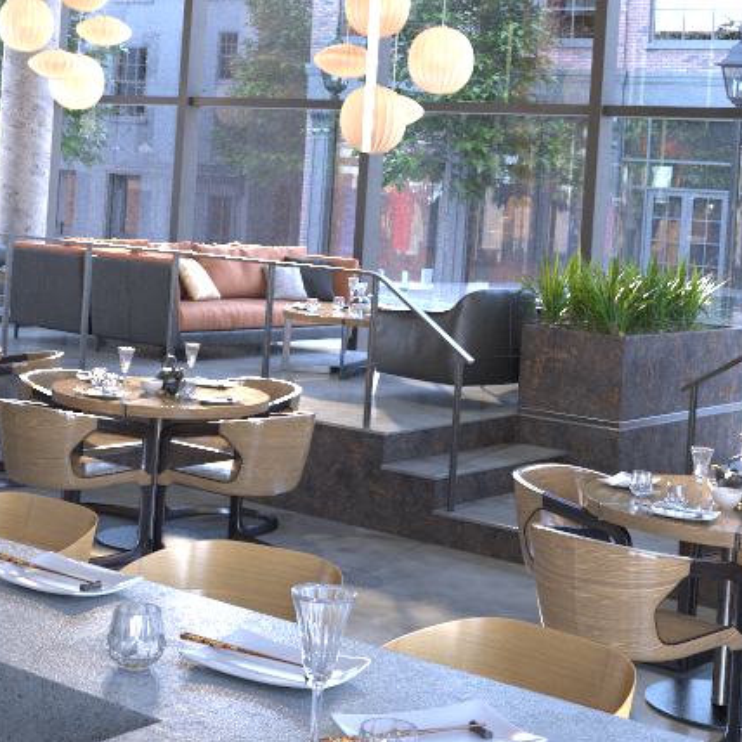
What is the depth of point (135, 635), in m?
2.236
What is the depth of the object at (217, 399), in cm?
751.2
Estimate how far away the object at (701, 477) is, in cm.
555.0
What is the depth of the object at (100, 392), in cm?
749.3
